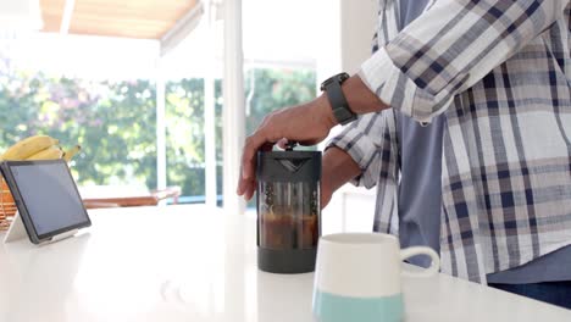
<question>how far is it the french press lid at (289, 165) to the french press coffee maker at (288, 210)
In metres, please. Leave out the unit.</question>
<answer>0.07</answer>
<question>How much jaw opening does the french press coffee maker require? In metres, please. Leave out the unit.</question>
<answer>0.09</answer>
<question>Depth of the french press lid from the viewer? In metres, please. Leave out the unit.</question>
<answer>1.23</answer>
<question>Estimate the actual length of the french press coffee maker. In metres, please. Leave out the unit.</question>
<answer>0.19</answer>
